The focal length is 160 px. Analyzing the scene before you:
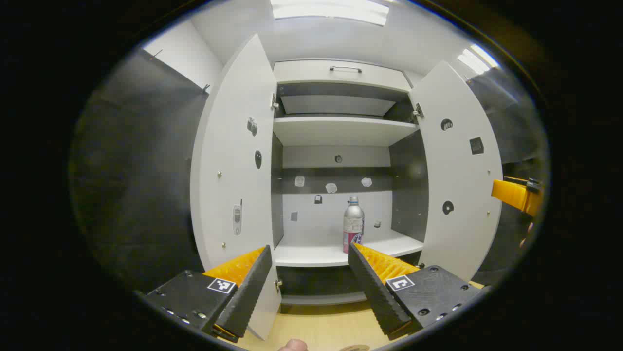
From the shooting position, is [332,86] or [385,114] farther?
[385,114]

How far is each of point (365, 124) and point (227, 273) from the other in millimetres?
486

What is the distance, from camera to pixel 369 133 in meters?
0.491

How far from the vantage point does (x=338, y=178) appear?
0.627m

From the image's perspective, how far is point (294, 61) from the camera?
1.316 feet

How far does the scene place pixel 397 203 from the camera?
56.9 cm

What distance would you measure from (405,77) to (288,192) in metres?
0.711

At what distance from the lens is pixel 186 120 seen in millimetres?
645

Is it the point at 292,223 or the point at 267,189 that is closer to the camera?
the point at 267,189

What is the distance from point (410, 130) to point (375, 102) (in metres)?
0.192

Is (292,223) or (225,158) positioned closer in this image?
(225,158)

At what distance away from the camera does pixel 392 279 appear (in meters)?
0.068

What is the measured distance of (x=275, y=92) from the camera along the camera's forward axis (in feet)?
1.262

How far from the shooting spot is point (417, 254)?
0.357 meters

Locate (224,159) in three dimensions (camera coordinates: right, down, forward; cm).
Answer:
(-10.5, -2.6, 16.7)

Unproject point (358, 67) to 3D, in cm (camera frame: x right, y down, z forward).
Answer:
(17.0, -44.4, 39.4)

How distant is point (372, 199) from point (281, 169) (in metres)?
0.402
